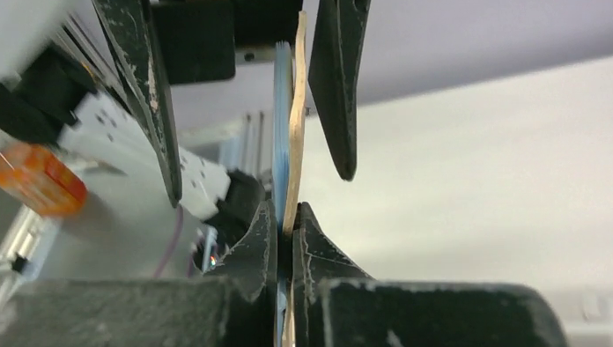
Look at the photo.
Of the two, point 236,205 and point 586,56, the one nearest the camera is point 236,205.
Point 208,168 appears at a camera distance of 49 cm.
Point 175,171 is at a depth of 16 cm.
